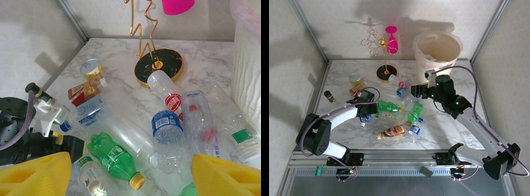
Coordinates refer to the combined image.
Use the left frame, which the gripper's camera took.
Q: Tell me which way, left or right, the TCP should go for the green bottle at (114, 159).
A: left
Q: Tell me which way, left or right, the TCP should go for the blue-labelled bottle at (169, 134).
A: right
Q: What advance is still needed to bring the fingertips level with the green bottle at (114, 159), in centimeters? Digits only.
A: 18.2
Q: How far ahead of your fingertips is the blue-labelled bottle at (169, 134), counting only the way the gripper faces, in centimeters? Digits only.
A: 19.3
